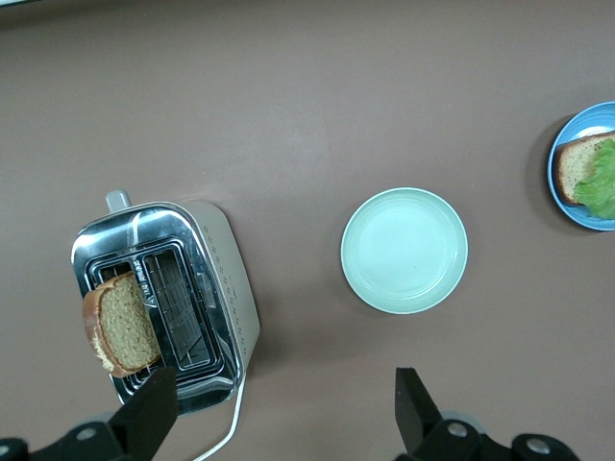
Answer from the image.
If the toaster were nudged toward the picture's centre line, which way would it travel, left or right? right
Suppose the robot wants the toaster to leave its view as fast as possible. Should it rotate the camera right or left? right
